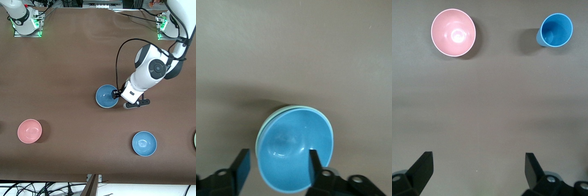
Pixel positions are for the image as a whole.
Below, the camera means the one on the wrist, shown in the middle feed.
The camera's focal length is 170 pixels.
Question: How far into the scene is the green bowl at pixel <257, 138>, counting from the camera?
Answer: 27.8 cm.

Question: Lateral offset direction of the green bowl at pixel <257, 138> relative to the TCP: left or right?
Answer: Left.

